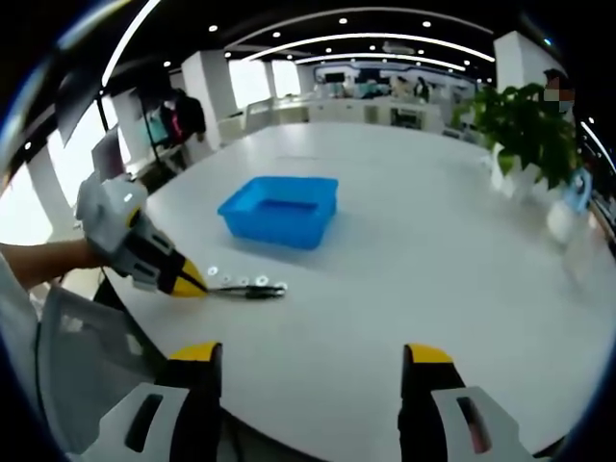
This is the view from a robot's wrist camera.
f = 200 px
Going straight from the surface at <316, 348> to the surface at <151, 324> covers 24 cm.
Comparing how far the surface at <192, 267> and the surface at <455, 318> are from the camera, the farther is the surface at <192, 267>.
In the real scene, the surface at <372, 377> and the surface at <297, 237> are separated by 20 cm, point to point.
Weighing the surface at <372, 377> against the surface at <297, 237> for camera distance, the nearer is the surface at <372, 377>.
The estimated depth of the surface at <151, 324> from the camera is 21 cm.
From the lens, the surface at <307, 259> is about 28 cm away.
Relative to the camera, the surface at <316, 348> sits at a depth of 19 cm.
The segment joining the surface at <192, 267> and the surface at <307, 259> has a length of 16 cm.
